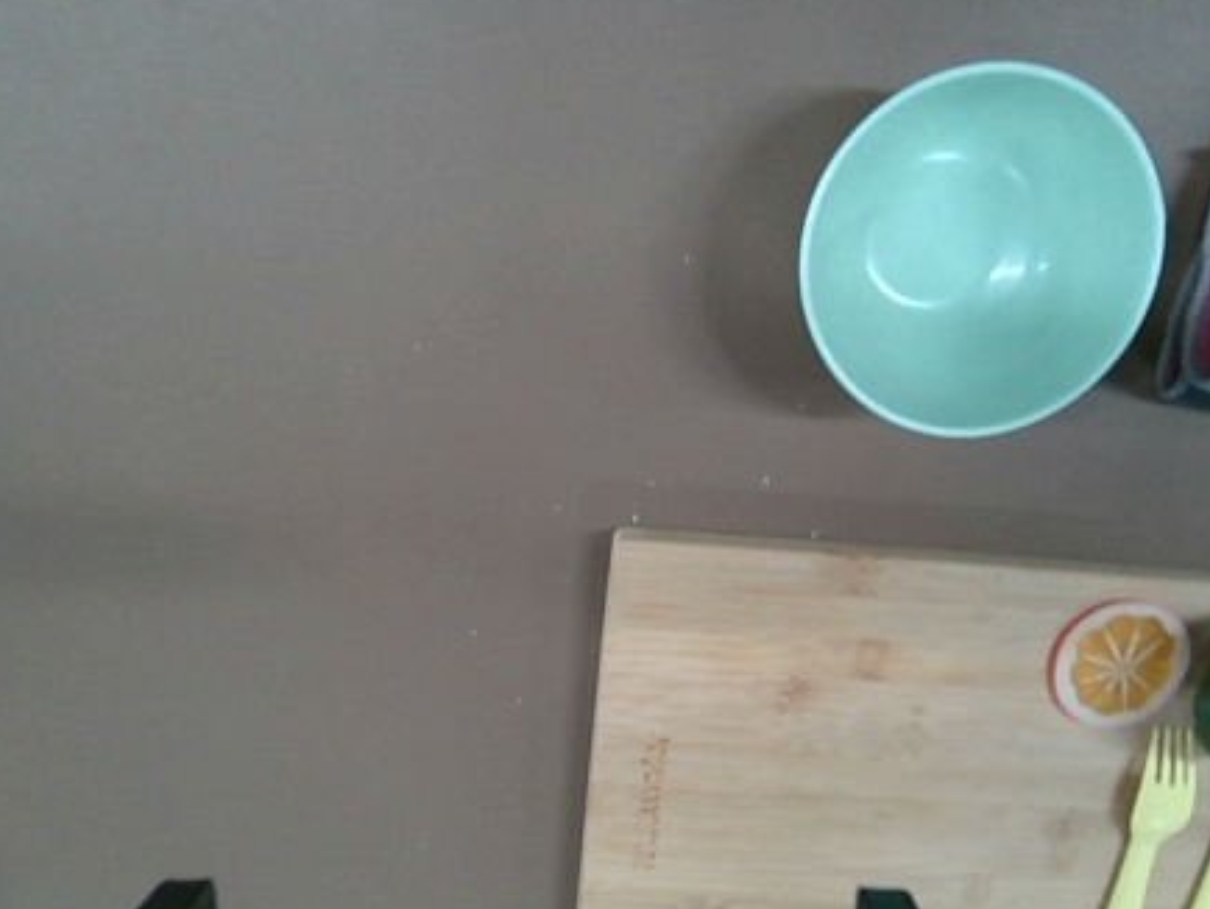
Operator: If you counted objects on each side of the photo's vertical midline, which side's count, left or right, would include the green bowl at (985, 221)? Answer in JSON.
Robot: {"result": "right"}
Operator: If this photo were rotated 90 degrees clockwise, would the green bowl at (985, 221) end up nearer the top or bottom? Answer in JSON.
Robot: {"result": "bottom"}
